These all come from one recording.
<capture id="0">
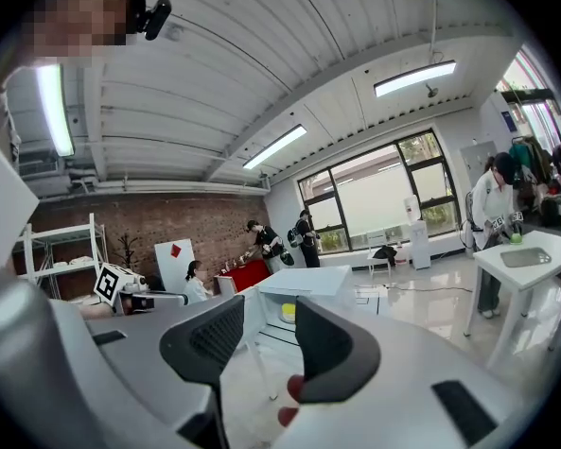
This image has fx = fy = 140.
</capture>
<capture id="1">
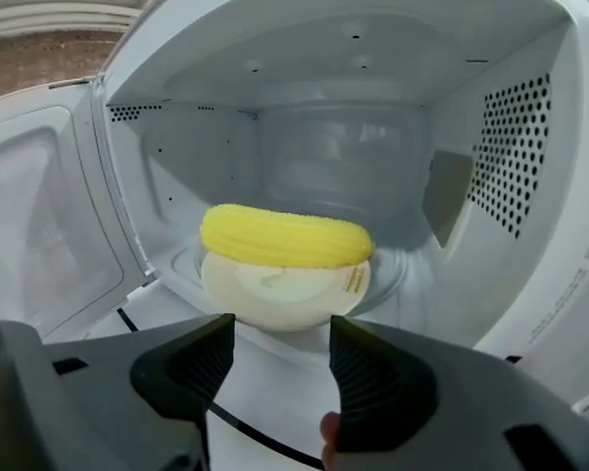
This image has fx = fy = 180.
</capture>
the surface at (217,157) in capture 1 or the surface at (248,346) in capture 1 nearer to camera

The nearer to the camera, of the surface at (217,157) in capture 1 and the surface at (248,346) in capture 1, is the surface at (248,346) in capture 1.

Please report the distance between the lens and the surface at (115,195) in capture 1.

The surface at (115,195) in capture 1 has a depth from the camera of 0.12 metres.

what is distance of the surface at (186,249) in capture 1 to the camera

The range from the camera to the surface at (186,249) in capture 1 is 0.19 metres.

